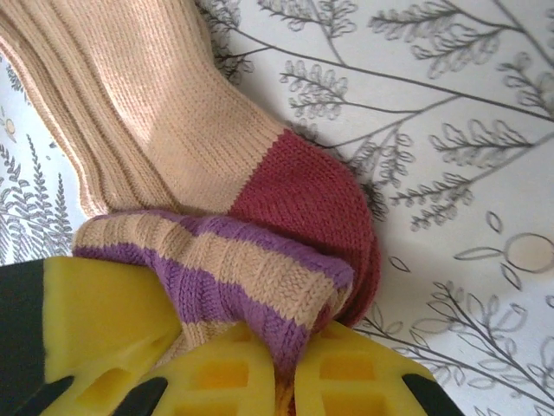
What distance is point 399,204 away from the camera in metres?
0.083

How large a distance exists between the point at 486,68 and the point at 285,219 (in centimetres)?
5.4

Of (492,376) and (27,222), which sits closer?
(492,376)

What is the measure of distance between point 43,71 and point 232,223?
101 millimetres

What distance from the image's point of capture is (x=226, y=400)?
58mm

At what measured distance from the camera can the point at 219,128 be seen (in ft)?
0.310

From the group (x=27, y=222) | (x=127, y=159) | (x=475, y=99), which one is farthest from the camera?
(x=27, y=222)

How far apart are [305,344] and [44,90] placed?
13.0 centimetres

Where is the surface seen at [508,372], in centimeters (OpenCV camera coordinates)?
(5.5, 3.9, 8.0)

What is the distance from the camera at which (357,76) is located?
0.080 metres

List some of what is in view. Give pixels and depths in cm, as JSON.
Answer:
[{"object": "striped cuff", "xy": [225, 276], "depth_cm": 8.3}]

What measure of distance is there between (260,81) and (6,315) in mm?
85

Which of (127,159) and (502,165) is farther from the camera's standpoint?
(127,159)

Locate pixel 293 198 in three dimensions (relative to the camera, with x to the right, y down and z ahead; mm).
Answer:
(3, -2, 86)

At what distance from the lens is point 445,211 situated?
0.078m

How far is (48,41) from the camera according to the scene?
12.2cm

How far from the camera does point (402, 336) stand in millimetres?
91

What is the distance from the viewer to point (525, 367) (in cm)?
7.8
